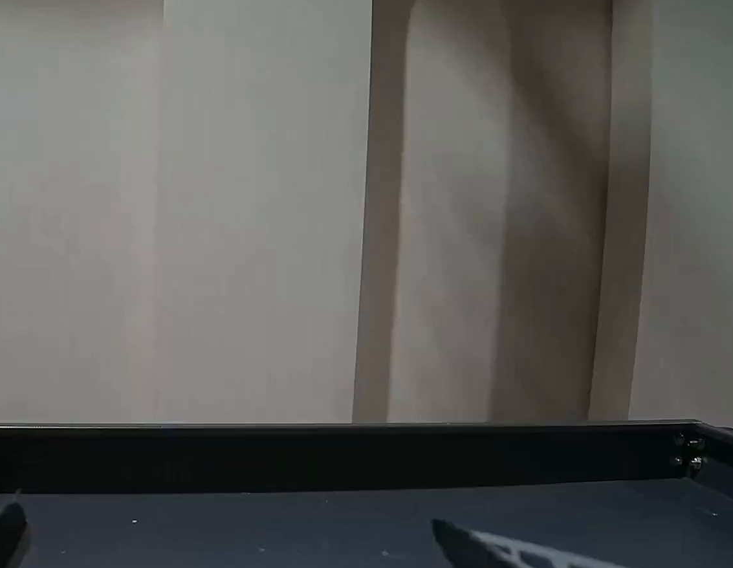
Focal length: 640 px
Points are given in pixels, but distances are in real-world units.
Estimate the distance that separates point x=700, y=314 and point x=460, y=177.
Answer:
0.78 meters
Estimate the distance that separates point x=477, y=86 and point x=625, y=311.
Answer:
0.75 meters
Estimate the distance that separates point x=32, y=92 and point x=373, y=200.
Answer:
0.94 meters
Camera-to-point x=32, y=92 range?
Answer:
1.51 meters
Give the depth of point x=700, y=314 relative to the camera.
Answer:
1.86 meters
Where along the depth axis is point x=708, y=184, counting from the camera?
Answer:
1.86 meters
distance camera point x=625, y=311
Answer:
1.84 meters
